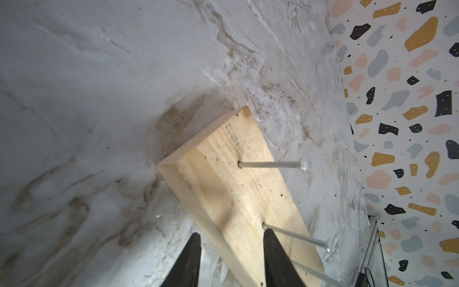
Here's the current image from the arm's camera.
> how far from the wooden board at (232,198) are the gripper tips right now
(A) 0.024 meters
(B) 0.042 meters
A
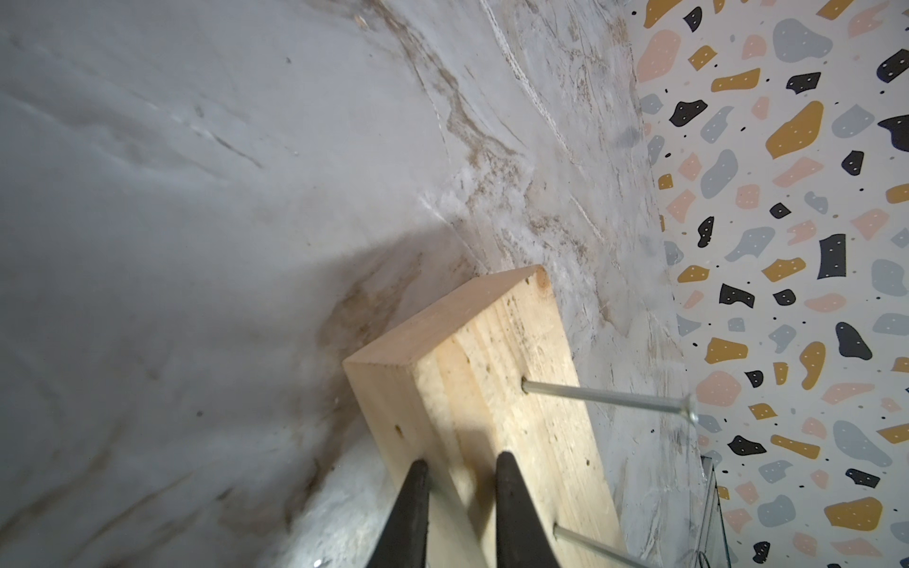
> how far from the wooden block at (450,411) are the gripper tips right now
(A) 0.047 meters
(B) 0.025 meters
B
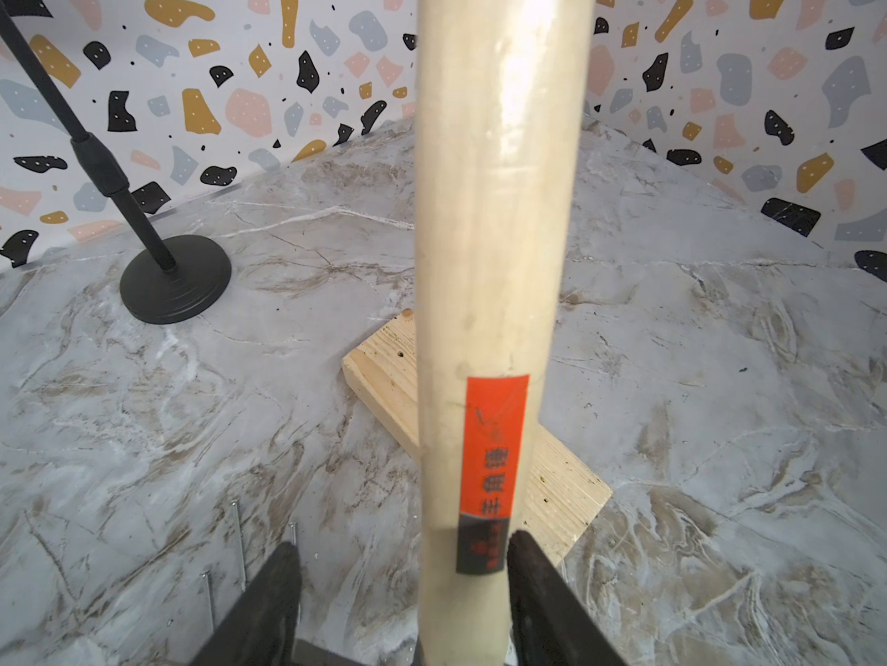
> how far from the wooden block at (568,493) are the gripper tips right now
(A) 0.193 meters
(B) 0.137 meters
A
